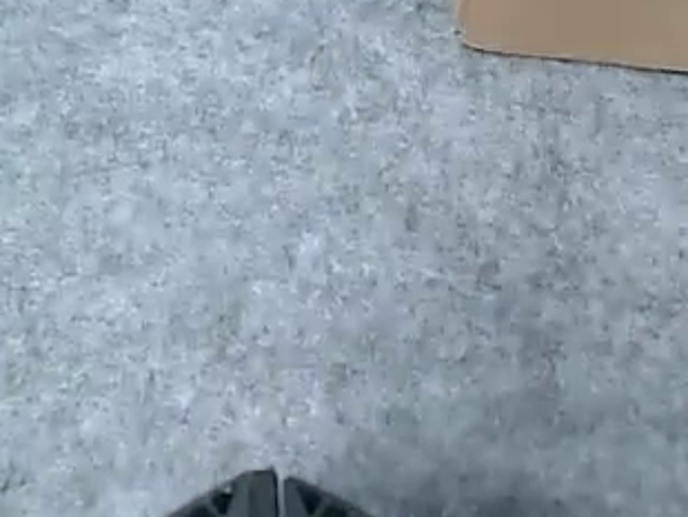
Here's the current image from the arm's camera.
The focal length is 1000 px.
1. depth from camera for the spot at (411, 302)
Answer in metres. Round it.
0.20 m
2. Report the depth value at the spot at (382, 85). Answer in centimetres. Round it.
23 cm
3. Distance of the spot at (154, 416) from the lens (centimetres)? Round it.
18 cm
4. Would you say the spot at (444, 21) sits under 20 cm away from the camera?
no
